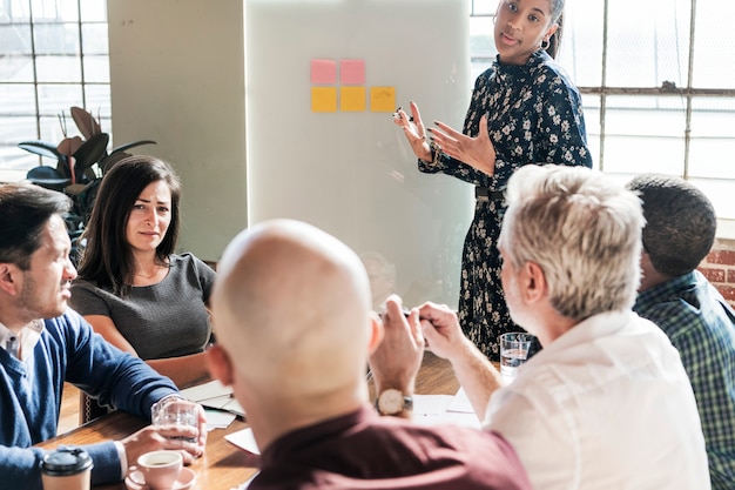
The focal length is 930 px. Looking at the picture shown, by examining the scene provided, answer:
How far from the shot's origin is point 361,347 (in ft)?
3.57

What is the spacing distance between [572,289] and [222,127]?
328 cm

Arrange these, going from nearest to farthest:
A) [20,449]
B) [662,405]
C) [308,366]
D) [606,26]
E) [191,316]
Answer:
[308,366]
[662,405]
[20,449]
[191,316]
[606,26]

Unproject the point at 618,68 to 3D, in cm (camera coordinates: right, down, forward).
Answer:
(111, -78, 409)

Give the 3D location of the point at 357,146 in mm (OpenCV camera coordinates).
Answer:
(-47, -461, 4328)

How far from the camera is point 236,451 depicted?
77.4 inches

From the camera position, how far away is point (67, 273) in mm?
2154

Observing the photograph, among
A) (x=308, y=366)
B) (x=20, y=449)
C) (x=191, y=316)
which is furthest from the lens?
(x=191, y=316)

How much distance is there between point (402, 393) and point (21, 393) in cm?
100

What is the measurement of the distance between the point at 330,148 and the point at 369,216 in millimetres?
370

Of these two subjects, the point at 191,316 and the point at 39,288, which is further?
the point at 191,316

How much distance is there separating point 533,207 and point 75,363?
1.32 meters

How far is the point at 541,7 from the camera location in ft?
10.8

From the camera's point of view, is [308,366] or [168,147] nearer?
[308,366]

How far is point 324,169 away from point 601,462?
10.3 feet

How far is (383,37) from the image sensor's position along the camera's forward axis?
4.22 meters

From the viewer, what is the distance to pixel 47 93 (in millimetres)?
5414

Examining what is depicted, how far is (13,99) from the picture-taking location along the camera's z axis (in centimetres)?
552

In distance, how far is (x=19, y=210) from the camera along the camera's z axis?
2080mm

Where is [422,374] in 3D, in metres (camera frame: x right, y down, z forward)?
(0.14, 0.34, 2.45)

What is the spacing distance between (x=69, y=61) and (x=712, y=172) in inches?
139

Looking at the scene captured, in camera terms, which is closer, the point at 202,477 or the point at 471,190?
the point at 202,477

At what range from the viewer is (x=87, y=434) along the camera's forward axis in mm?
2068
